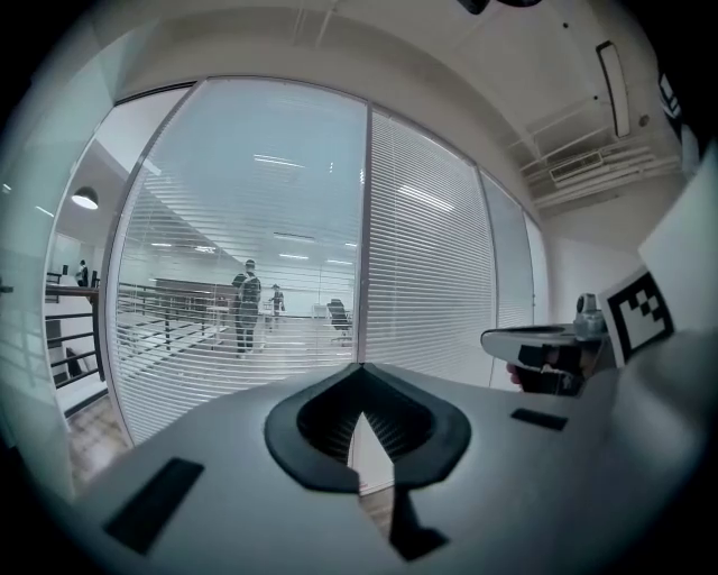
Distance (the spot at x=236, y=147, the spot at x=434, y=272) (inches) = 37.9
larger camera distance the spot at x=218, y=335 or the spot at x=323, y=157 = spot at x=323, y=157
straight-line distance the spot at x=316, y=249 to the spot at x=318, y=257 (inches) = 1.1
